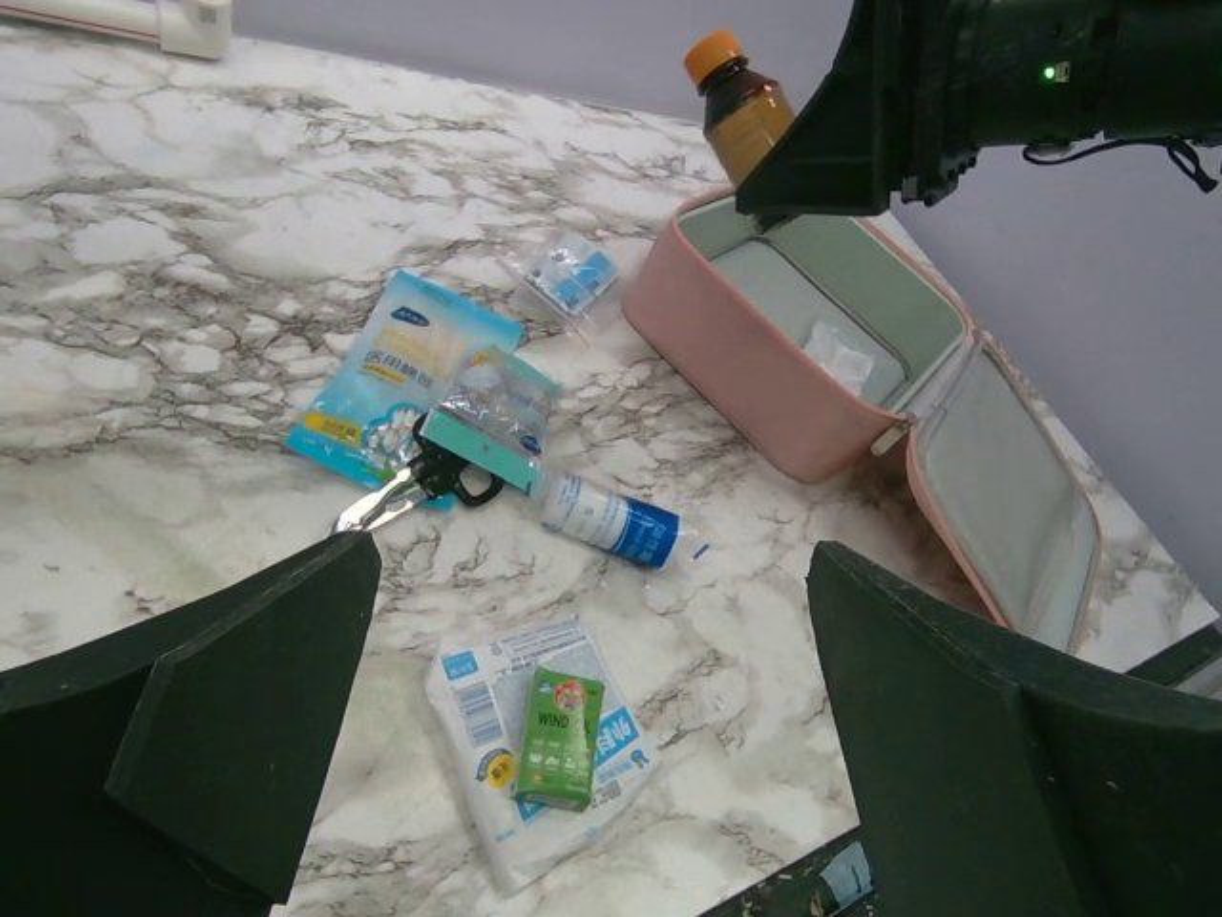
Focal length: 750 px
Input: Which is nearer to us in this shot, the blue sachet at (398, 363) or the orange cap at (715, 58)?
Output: That would be the orange cap.
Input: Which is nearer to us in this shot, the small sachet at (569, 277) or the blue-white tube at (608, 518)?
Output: That would be the blue-white tube.
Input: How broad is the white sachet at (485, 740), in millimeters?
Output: 88 millimeters, roughly.
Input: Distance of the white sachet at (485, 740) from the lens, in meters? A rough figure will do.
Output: Maybe 0.34 meters.
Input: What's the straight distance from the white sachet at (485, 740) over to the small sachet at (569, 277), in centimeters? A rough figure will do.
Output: The distance is about 36 centimeters.
